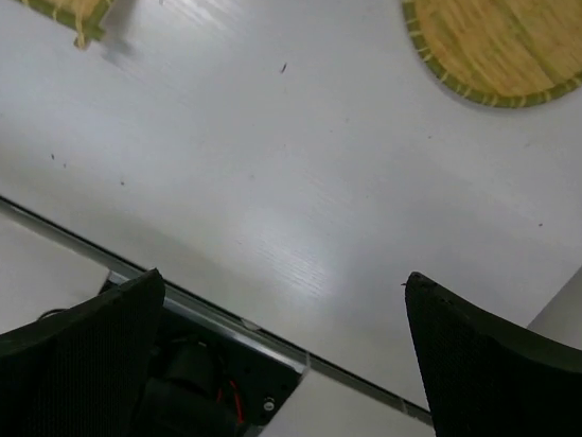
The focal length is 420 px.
the spot at (243, 22) or the spot at (398, 197) nearer camera: spot at (243, 22)
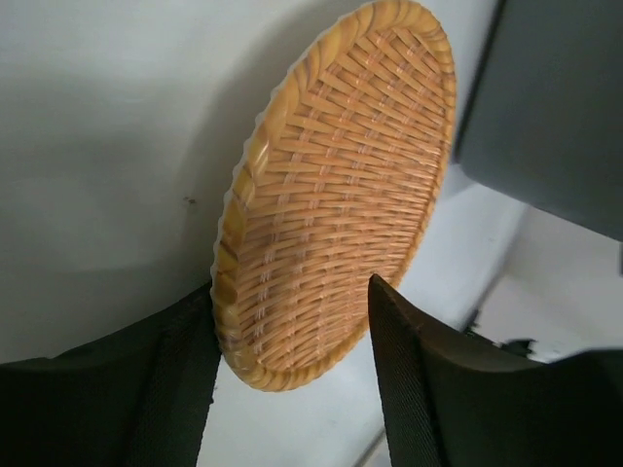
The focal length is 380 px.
the spot at (267, 53) or the spot at (23, 271) nearer camera: spot at (23, 271)
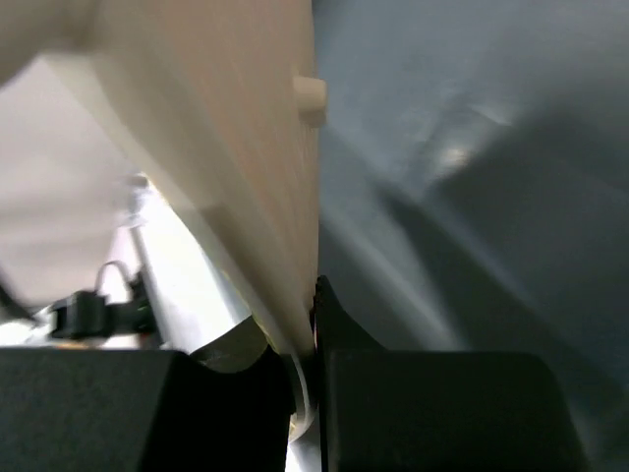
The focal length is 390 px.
the spot at (125, 176) or the spot at (540, 289) nearer camera: spot at (540, 289)
